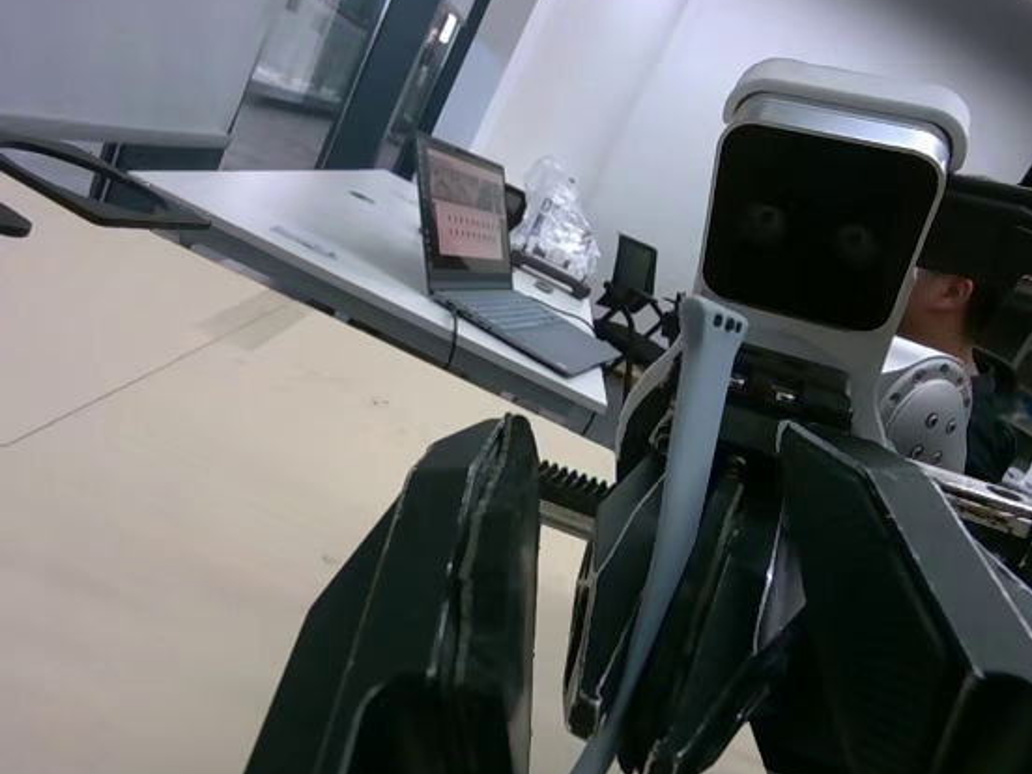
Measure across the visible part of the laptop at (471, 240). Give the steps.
True size ≈ 37.0 cm
Endpoints: (417, 155), (552, 368)
Apparent size = √((552 - 417)² + (368 - 155)²) = 252 px
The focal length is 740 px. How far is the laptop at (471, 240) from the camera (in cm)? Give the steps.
Depth = focal length · true size / apparent size = 740 · 37.0 / 252 = 108.7 cm
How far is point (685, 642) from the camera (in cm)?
9.2
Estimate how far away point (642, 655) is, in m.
0.091
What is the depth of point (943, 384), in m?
0.234
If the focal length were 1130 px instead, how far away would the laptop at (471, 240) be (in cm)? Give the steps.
Depth = focal length · true size / apparent size = 1130 · 37.0 / 252 = 165.9 cm
